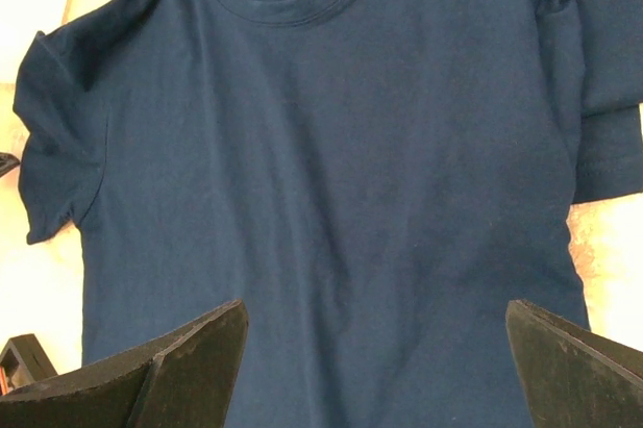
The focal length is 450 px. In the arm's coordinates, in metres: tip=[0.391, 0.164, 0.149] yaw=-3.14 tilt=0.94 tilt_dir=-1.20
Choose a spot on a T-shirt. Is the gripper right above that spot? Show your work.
T-shirt: at (330, 118)
Where the gripper would land: (475, 286)
Offset right in the picture ~ -0.096 m
Offset up in the picture ~ 0.112 m
Picture right, in the arm's axes = (cos(yaw), sin(yaw)) = (cos(-3.14), sin(-3.14)) = (-1.000, -0.002)
Picture up, in the arm's axes = (-sin(yaw), cos(yaw)) = (0.002, -1.000)
Move = offset right * picture right + offset up * picture up = -0.096 * (-1.000, -0.002) + 0.112 * (0.002, -1.000) = (0.096, -0.112) m
New position = tip + move = (0.391, 0.164) + (0.096, -0.112) = (0.487, 0.052) m
Distance to move = sqrt(0.096**2 + (-0.112)**2) = 0.148 m
Lined up (within 0.02 m)? 0.148 >= 0.02, so no
